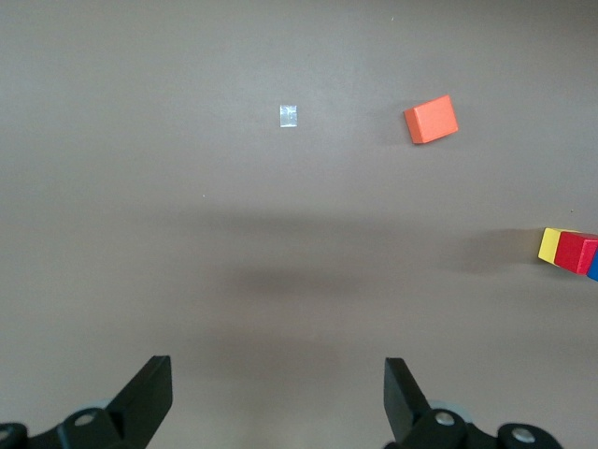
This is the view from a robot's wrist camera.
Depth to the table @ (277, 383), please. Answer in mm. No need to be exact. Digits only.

611

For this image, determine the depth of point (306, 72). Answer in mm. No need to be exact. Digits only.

503

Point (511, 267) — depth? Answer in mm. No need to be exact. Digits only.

564

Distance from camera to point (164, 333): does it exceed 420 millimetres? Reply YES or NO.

YES.

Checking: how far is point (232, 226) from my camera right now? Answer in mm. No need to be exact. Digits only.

552

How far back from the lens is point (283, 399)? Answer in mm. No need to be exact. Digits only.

618

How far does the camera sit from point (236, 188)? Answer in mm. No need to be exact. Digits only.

539

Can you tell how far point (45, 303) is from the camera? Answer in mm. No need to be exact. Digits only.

581

